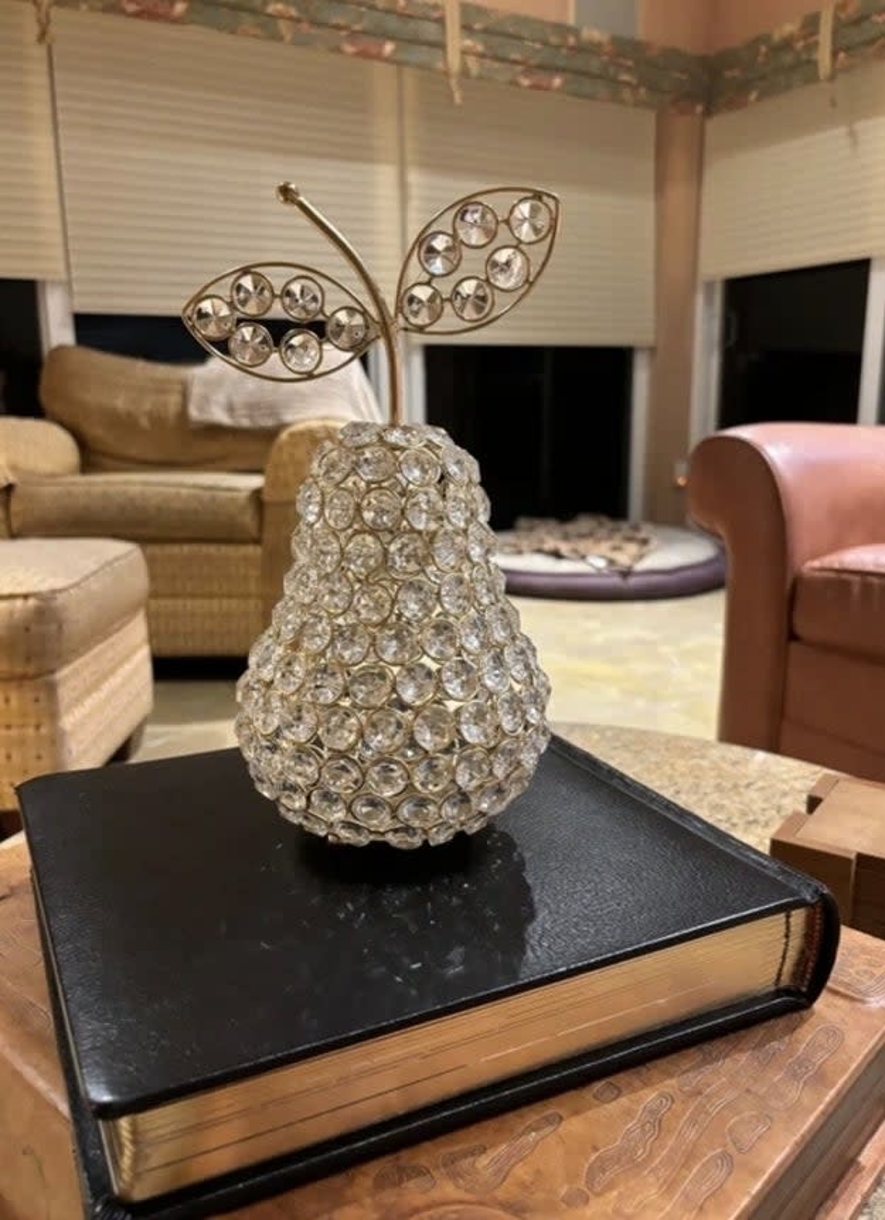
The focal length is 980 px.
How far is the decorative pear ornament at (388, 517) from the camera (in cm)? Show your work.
Edge pixels: (450, 203), (438, 846)
Real size ~ 34.5 cm
Size in the image = sqrt((450 - 438)**2 + (846 - 203)**2) = 643 px
Depth = focal length * real size / size in the image = 980 * 34.5 / 643 = 52.6 cm
